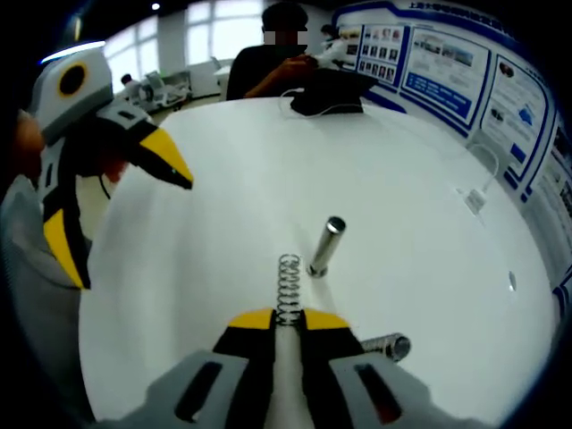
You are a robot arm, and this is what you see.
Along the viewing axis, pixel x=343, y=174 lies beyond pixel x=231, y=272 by 9.5 centimetres.
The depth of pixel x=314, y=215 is 18.3 centimetres.
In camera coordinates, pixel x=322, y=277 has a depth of 14.2 centimetres.
